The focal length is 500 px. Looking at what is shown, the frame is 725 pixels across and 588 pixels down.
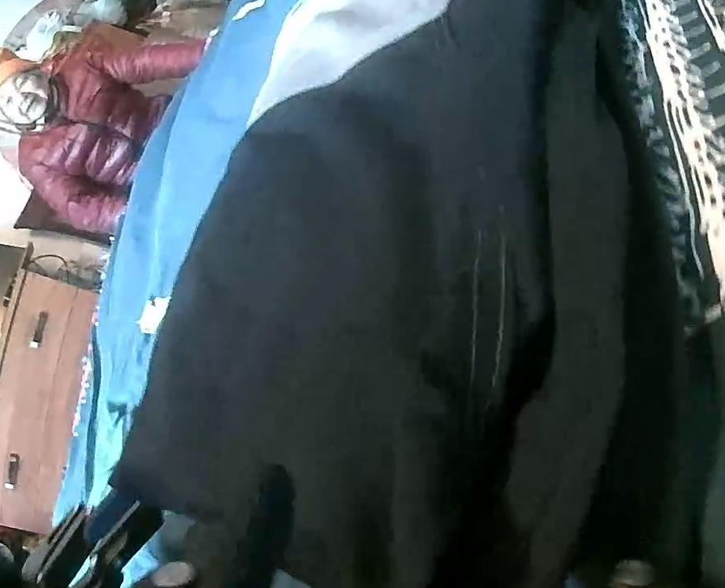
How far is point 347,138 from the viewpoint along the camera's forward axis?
19.5cm

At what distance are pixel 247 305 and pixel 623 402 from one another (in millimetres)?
148

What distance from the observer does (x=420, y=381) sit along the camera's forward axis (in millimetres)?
135

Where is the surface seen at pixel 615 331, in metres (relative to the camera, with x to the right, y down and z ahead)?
(0.055, 0.007, 0.099)

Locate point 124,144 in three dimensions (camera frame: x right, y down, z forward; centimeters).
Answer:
(-70.9, -46.1, 132.1)

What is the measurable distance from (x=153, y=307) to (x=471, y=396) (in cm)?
48.5

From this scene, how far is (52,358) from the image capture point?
1.34m

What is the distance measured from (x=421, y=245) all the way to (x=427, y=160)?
3.2 cm

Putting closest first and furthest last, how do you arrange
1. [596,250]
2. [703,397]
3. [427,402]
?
[703,397], [596,250], [427,402]

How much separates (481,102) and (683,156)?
66mm

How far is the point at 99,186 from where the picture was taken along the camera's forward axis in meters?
1.33

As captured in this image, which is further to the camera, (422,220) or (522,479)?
(422,220)

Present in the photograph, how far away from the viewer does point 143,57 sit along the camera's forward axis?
4.191 ft

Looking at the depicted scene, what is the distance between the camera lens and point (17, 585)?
9.21 inches

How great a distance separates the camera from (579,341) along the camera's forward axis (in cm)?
10.5

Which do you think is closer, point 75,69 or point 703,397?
point 703,397

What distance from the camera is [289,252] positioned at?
0.19 m

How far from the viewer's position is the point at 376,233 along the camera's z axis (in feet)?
0.54

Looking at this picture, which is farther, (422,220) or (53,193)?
(53,193)

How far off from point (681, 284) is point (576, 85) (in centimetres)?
6.7

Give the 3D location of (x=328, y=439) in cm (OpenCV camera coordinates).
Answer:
(-1.1, 4.5, 15.0)

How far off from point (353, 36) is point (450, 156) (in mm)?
132

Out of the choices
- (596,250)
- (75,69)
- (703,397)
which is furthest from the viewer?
(75,69)
